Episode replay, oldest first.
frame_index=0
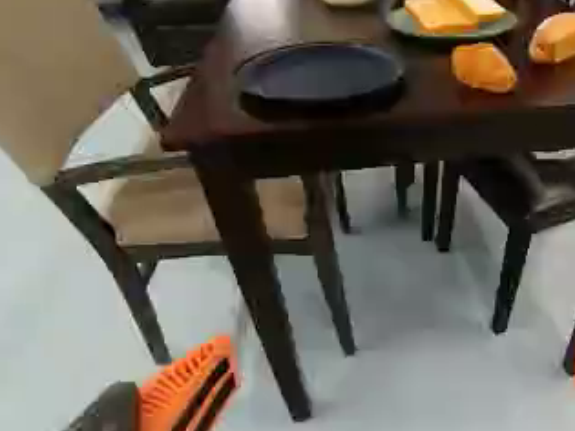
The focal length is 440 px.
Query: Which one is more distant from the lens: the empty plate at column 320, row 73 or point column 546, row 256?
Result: Point column 546, row 256 is deeper.
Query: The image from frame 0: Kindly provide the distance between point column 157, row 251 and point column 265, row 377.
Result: Close to 376mm.
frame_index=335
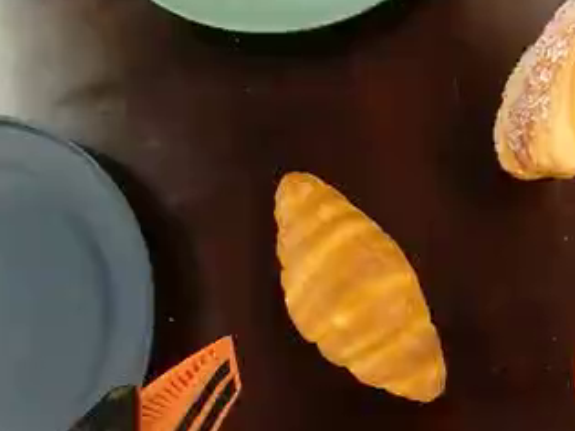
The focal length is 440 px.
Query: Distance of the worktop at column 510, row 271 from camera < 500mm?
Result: Yes.
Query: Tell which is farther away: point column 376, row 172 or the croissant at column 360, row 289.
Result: Point column 376, row 172 is the more distant one.
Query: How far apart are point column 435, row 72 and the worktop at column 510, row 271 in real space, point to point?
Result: Just about 133mm.
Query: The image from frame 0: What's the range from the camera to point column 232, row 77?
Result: It's about 722mm away.
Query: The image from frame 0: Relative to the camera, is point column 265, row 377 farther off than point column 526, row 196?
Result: Yes.
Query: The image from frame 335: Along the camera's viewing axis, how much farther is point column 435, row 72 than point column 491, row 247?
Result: Point column 435, row 72 is farther by 35mm.
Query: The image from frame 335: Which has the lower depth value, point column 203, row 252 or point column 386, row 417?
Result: I'd say point column 386, row 417.
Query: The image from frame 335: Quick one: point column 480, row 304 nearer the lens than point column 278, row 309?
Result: Yes.
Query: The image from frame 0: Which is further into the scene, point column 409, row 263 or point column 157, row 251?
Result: Point column 409, row 263, by depth.
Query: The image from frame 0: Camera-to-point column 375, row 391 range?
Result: I'd say 967mm.
